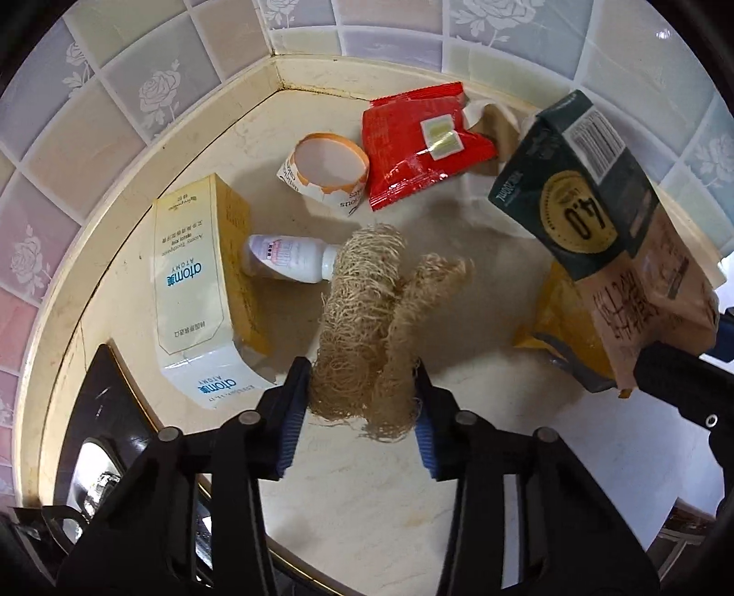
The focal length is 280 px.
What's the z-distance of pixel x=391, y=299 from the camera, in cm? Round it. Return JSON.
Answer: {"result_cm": 11}
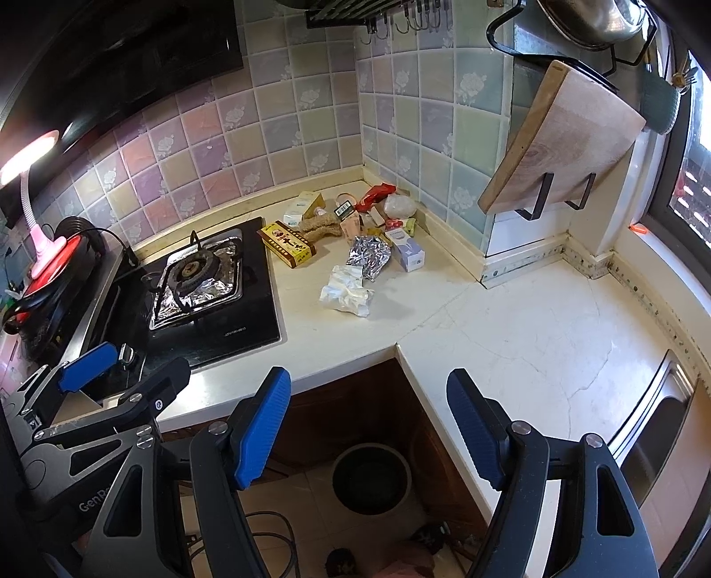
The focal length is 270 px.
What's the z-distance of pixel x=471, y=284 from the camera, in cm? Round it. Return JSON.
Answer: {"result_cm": 47}
